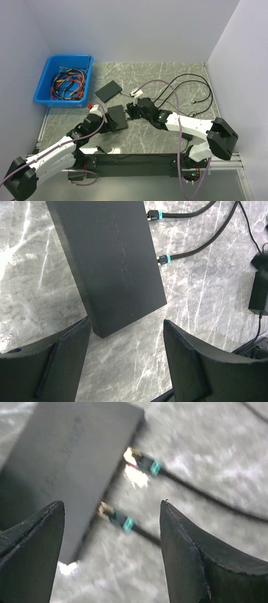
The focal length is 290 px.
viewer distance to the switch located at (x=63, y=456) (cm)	26
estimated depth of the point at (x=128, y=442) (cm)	26
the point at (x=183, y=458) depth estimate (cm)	28
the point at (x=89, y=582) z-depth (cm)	27
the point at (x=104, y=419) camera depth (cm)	26
